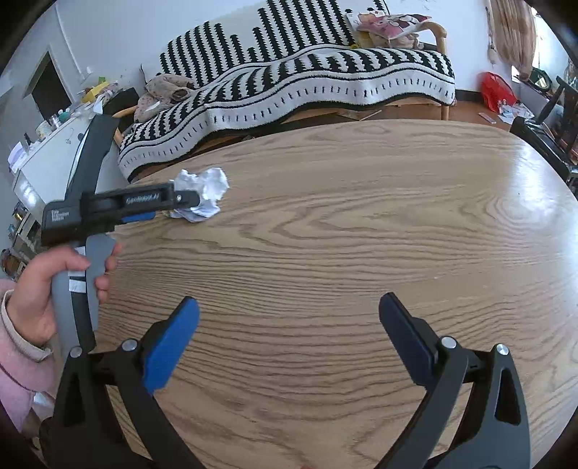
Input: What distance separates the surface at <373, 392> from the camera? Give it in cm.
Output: Estimated at 10.7 centimetres.
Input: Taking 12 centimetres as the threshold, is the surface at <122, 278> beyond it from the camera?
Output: yes
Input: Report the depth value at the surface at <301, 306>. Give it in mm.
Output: About 160 millimetres from the camera.
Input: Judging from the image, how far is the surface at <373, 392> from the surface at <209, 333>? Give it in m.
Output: About 0.134 metres.
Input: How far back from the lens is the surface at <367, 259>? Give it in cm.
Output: That's 16.8 centimetres.
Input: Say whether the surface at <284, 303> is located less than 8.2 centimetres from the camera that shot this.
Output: no
